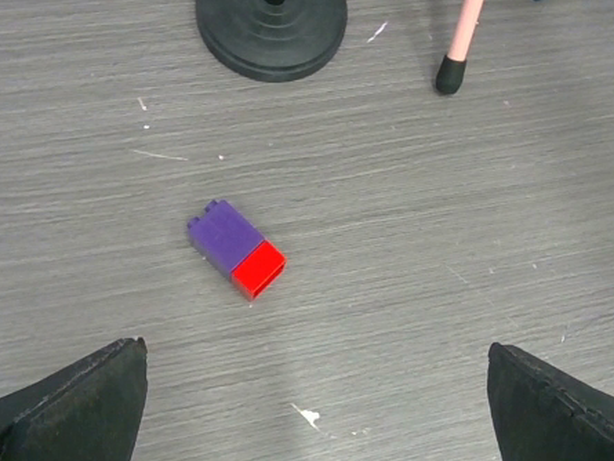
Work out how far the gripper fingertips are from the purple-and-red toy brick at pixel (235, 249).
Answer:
Close to 9.3 inches.
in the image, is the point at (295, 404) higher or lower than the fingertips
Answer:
In the image, the point at (295, 404) appears lower than the fingertips.
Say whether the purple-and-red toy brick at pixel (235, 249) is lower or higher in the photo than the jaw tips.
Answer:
In the photo, the purple-and-red toy brick at pixel (235, 249) appears higher than the jaw tips.
